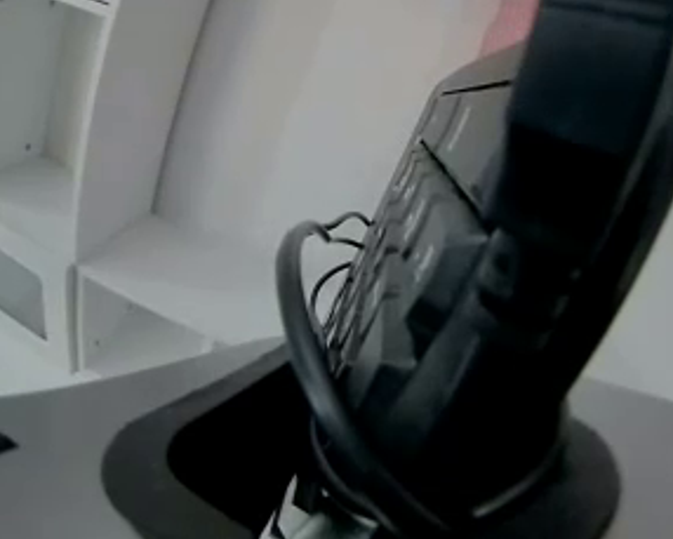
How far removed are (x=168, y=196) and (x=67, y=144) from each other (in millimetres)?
204

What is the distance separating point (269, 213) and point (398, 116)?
0.788 ft

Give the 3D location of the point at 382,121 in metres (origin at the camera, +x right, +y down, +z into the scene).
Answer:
(0.062, -0.200, 0.450)

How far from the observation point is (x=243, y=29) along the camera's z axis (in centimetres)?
41.0

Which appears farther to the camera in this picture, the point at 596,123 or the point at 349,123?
the point at 349,123

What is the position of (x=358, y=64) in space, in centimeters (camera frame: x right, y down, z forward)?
(2.8, -27.0, 41.8)

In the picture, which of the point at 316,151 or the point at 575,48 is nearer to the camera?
the point at 575,48

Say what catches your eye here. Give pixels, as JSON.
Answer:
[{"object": "keyboard", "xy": [612, 27]}]

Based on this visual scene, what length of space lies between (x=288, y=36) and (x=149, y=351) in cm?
52.8

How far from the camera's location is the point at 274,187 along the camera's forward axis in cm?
51.3

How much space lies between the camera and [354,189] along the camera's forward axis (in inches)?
19.73

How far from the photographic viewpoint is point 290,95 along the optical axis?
44.8cm

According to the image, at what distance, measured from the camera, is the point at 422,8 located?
1.223 ft

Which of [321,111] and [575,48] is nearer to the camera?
[575,48]

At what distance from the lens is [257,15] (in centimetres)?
39.9

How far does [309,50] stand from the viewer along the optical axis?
0.417 metres

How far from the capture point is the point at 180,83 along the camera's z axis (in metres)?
0.447

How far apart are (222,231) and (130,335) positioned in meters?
0.234
